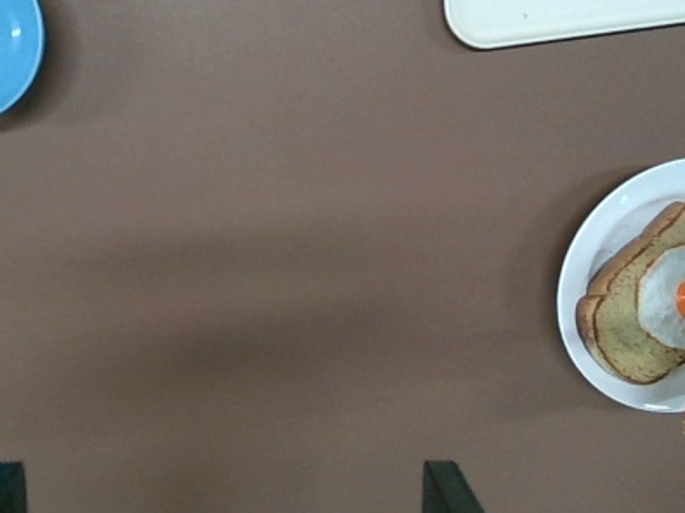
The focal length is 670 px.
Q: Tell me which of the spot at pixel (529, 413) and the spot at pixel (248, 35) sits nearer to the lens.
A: the spot at pixel (248, 35)
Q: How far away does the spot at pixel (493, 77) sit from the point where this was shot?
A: 21.8 in
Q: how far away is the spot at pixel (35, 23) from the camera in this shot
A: 18.4 in
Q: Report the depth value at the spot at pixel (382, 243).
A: 22.7 in
